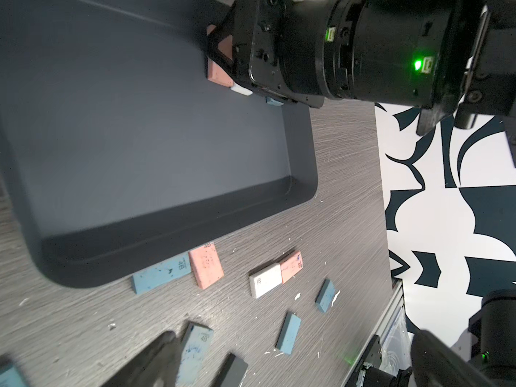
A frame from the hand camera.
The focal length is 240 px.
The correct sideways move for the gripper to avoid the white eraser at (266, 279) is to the right.
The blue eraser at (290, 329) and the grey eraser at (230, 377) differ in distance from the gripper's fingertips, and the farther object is the blue eraser.
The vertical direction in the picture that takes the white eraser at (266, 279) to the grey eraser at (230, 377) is down.
